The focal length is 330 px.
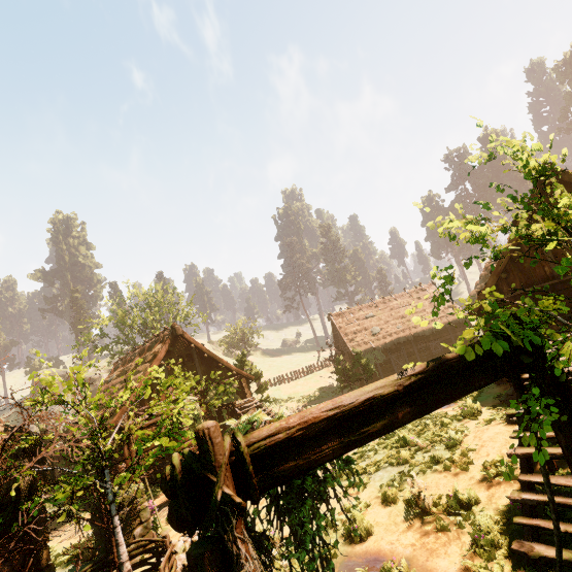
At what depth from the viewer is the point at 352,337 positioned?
3230 cm

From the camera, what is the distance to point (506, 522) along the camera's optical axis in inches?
226

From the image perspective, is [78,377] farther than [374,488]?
No

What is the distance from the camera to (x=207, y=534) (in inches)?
90.2

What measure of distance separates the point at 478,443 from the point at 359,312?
87.7 ft

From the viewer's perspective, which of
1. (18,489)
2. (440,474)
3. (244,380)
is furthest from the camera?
(244,380)

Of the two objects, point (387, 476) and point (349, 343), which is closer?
point (387, 476)

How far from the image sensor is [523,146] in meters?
3.65

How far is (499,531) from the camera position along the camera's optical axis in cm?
555

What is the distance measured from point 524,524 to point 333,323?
30.1 metres

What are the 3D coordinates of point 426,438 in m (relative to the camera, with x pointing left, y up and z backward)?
(-4.63, -5.05, -10.67)

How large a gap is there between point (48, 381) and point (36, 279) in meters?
90.9

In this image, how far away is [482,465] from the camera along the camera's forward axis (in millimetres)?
7579

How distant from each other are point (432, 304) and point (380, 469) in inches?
1085

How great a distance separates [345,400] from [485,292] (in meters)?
3.94

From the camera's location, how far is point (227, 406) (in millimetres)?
19667

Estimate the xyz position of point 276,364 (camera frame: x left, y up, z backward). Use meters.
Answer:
(1.79, -15.94, -66.37)

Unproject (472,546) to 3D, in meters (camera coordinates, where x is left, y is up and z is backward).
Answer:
(-3.18, -4.46, -5.47)

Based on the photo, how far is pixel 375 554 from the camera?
6.28 metres

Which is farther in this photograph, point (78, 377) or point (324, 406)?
point (78, 377)

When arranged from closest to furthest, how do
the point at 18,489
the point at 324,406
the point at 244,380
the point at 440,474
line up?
the point at 324,406 < the point at 18,489 < the point at 440,474 < the point at 244,380

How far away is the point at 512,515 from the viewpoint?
5.65m

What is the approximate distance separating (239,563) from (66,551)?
13599mm
